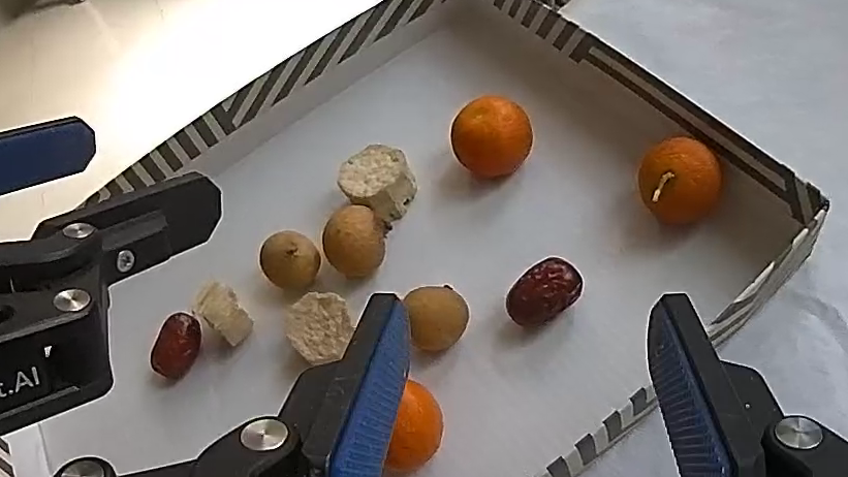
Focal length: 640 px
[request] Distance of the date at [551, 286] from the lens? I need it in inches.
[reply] around 8.5in
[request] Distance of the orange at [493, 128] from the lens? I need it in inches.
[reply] around 10.1in
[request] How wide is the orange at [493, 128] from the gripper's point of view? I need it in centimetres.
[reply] around 3.3cm
